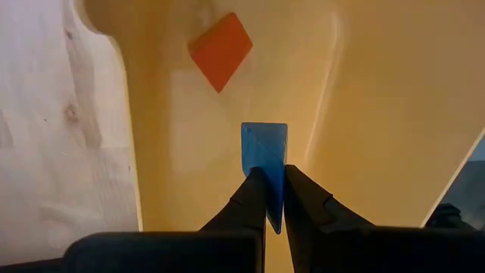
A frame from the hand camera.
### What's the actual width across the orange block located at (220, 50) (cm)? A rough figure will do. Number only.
4

